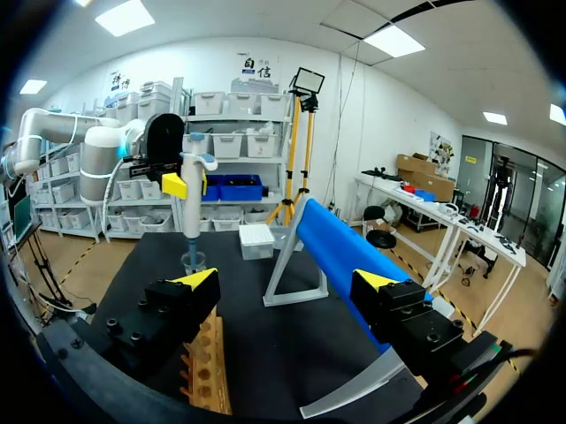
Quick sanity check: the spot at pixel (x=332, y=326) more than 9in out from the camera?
Yes.
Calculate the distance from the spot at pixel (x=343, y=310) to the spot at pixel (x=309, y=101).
About 1906mm.
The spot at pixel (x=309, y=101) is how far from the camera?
1726mm.
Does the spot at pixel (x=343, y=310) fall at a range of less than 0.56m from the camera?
Yes.
